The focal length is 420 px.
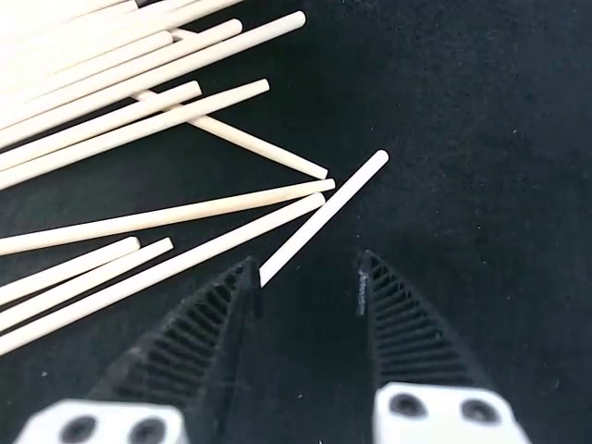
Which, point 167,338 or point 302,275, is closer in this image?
point 167,338

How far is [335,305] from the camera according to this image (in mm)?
165

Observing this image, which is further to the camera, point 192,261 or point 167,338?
point 192,261

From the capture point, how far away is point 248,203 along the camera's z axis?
0.17 metres

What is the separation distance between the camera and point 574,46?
0.19 metres

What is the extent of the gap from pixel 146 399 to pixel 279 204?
9.7 cm

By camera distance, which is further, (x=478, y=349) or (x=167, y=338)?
(x=478, y=349)

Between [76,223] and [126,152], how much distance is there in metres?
0.03

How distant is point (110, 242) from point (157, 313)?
32 millimetres

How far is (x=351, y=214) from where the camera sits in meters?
0.17

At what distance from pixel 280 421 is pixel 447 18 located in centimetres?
18.3

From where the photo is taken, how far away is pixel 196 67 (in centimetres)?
17.2

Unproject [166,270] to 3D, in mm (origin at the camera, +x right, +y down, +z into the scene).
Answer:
(-47, 21, 158)

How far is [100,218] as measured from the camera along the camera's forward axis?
16.2cm

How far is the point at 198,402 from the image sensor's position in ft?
0.28

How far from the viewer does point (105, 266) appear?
15.7 cm

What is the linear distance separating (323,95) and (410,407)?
0.13 m

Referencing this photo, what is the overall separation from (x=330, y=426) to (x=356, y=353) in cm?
2.8

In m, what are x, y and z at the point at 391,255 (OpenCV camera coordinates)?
(0.041, 0.016, 0.171)

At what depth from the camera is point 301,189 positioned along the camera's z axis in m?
0.17

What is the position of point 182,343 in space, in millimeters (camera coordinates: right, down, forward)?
(-26, 30, 100)
